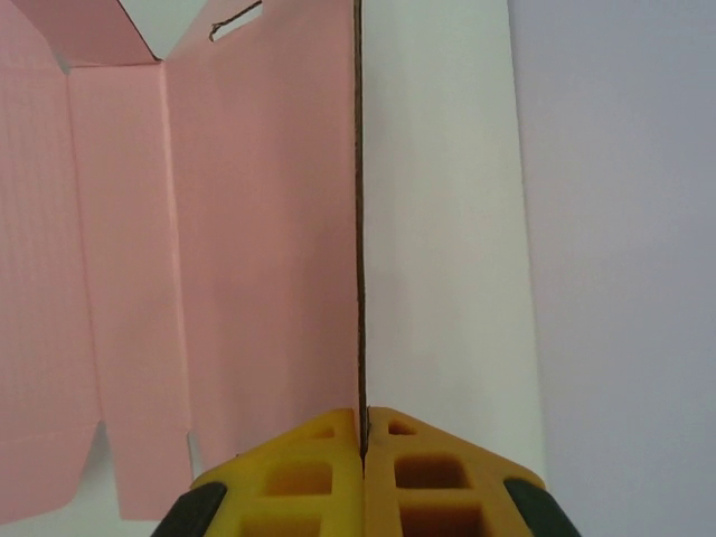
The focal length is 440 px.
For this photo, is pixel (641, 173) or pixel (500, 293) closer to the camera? Pixel (641, 173)
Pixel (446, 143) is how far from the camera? 34.9 cm
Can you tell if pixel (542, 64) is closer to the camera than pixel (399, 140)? No
